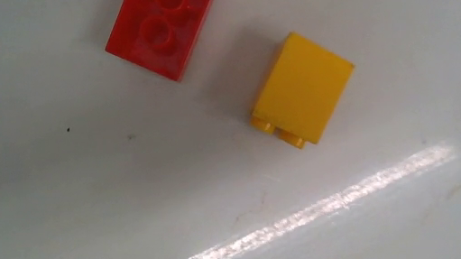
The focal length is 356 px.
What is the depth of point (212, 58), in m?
0.173
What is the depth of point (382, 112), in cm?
18.9
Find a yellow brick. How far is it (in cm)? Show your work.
Pixel: (302, 90)
Endpoints: (266, 76), (334, 109)
Size in pixels = sqrt((334 - 266)**2 + (109 - 76)**2) = 76 px
Actual size ~ 3.2 cm
Depth = focal length * actual size / size in pixels = 356 * 3.2 / 76 = 15.0 cm
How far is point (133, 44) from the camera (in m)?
0.146
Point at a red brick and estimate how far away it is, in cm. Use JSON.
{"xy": [170, 5], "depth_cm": 14.6}
